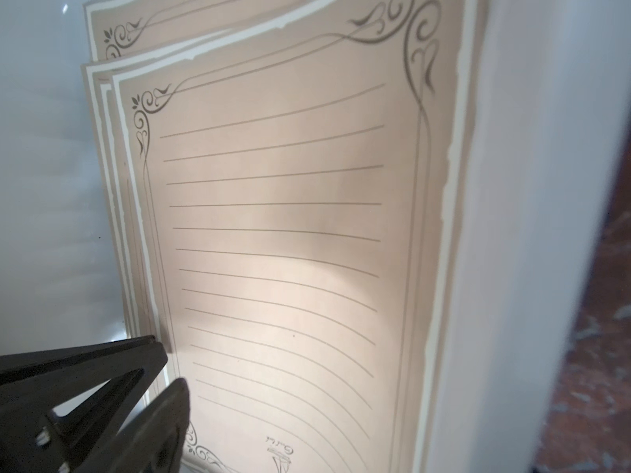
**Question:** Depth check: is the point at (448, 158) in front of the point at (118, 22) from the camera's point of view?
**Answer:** Yes

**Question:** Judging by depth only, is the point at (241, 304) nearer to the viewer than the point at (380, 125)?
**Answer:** No

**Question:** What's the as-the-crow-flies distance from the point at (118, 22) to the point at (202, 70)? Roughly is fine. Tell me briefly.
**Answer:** Somewhere around 7 centimeters.

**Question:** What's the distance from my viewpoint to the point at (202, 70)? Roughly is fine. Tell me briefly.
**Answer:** 12 centimeters.

